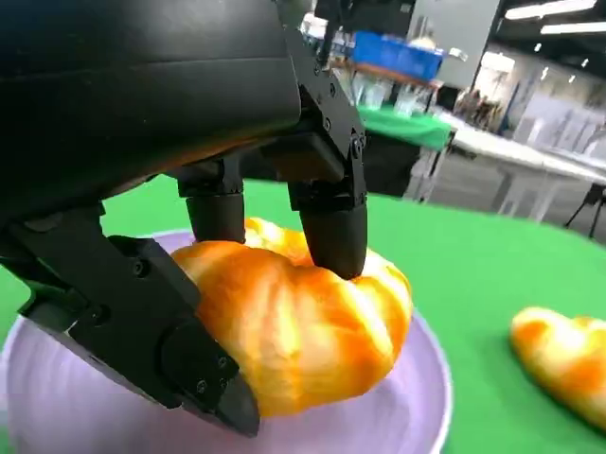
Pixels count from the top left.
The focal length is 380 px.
Estimate how far from the lens the plate seen at (417, 407) is. Tell me briefly. 0.174 m, roughly.
How far do you reckon the plate seen at (417, 407) is from the spot at pixel (471, 59)? Tell me briefly. approx 1.262 m
What's farther from the viewpoint: the spot at pixel (483, 295) or the spot at pixel (471, 59)? Tell me briefly. The spot at pixel (471, 59) is farther.
Can you tell if the spot at pixel (515, 152) is more than 1.9 m away from the camera? nope
How far is the spot at pixel (200, 109) from me, looking through this camera? Tell me briefly. 0.068 m or so.
Along the viewing direction, how far away is the spot at pixel (592, 328)? Tell me briefly. The spot at pixel (592, 328) sits about 0.220 m away.
